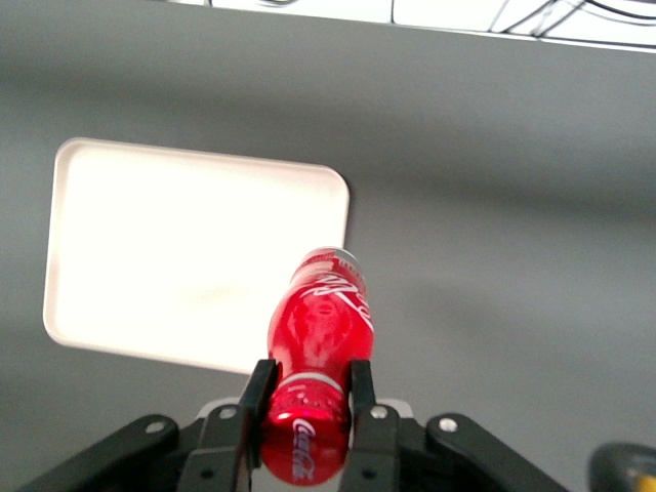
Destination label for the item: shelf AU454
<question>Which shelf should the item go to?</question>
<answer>Shelf AU454</answer>
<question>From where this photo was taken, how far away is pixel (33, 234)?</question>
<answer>51.7 cm.</answer>
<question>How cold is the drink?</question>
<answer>I can't tell the drink's temperature from a photo.</answer>
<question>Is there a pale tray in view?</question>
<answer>Yes, there is a pale tray with rounded corners.</answer>
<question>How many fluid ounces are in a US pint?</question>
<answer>There are 16 US fluid ounces in a US pint.</answer>
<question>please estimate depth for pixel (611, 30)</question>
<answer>46.5 cm.</answer>
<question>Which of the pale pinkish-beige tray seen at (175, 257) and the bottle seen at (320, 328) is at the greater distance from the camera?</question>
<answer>The pale pinkish-beige tray.</answer>
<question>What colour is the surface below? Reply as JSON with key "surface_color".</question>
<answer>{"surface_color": "grey"}</answer>
